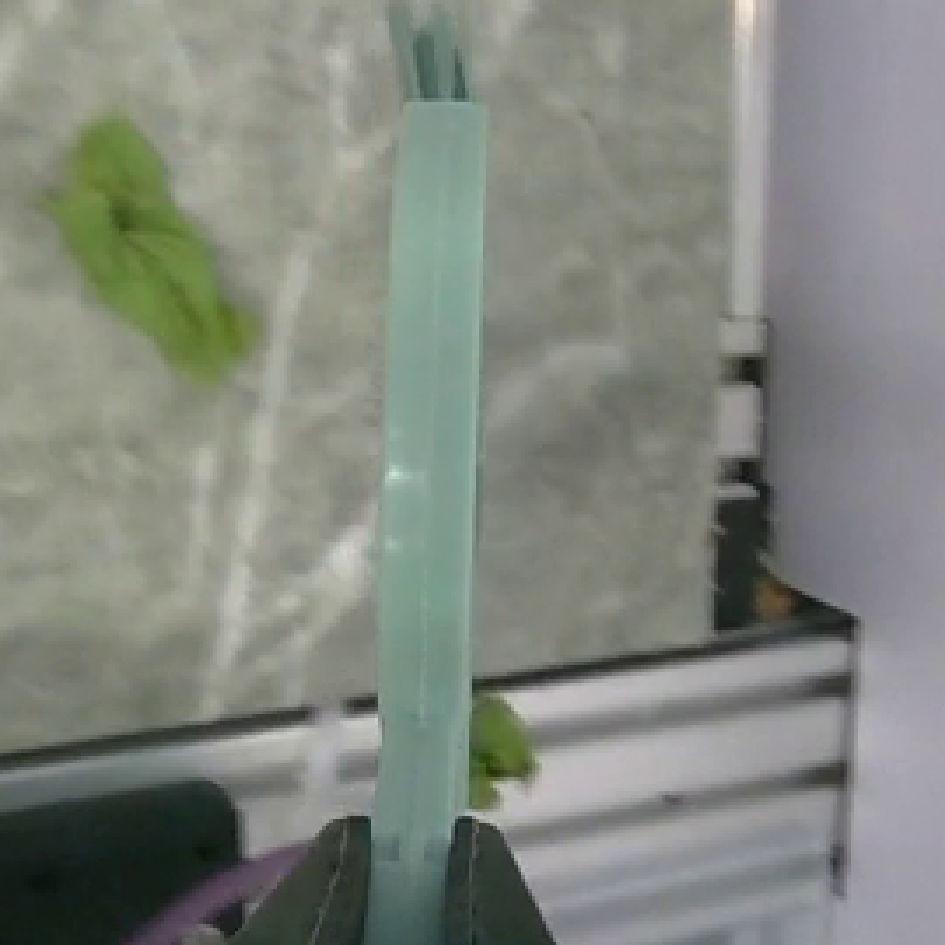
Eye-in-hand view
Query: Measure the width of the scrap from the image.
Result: 2.8 centimeters
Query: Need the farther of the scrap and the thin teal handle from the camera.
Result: the scrap
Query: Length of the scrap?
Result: 5.9 centimeters
